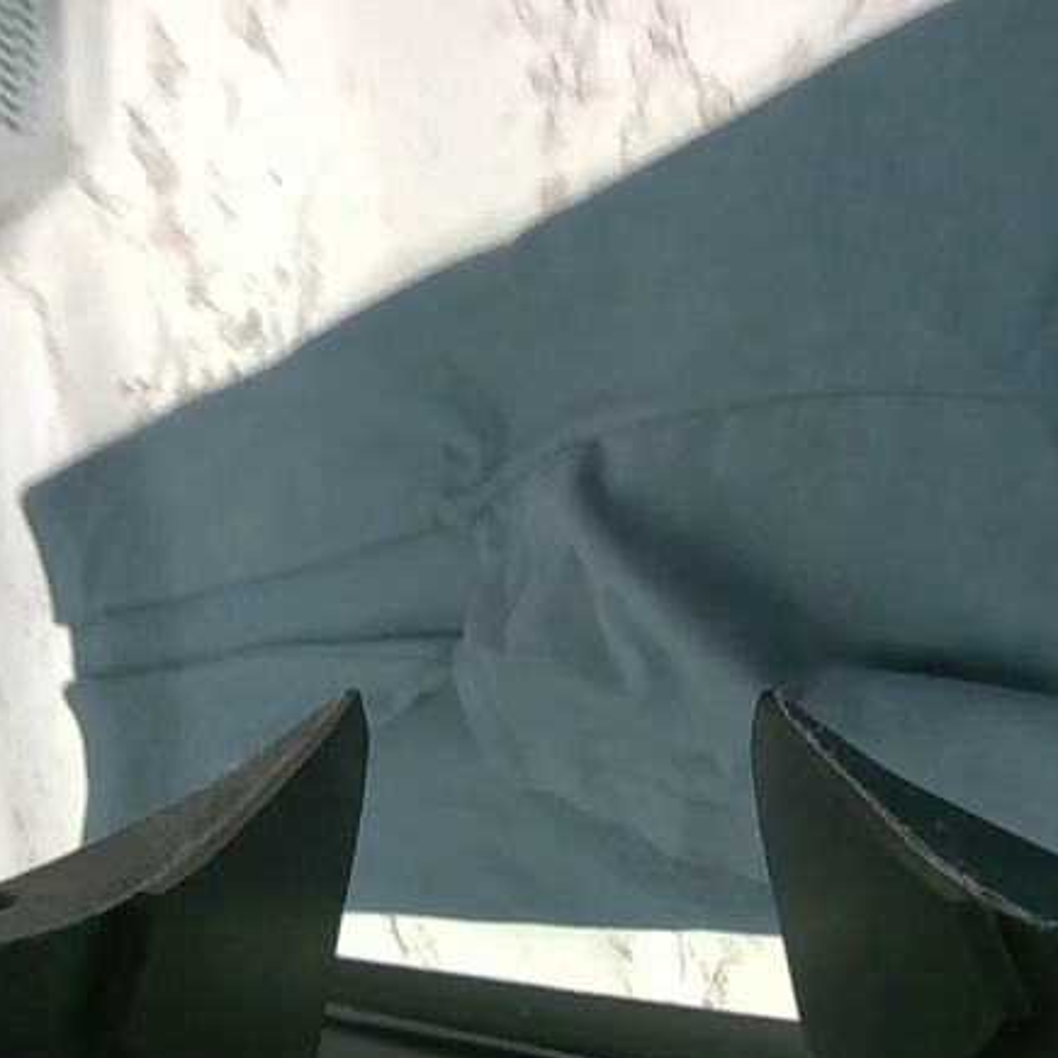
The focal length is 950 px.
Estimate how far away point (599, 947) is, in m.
0.342
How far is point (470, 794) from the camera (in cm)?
37.8
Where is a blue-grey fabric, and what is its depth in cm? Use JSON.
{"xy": [803, 414], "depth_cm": 27.5}
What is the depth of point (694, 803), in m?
0.310
